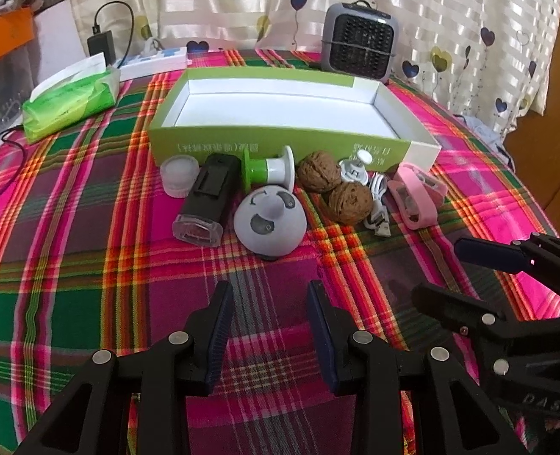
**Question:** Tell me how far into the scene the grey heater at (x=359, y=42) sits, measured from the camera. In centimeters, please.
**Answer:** Around 30.9 cm.

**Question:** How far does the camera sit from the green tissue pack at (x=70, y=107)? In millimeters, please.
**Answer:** 209 mm or so.

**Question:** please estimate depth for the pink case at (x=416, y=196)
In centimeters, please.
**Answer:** Its depth is about 16.3 cm.

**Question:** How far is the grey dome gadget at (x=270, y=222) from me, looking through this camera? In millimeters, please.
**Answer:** Somewhere near 140 mm.

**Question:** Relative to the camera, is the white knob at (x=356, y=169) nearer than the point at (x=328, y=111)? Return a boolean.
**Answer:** True

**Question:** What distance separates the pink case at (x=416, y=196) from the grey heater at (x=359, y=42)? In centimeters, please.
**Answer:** approx 29.8 cm

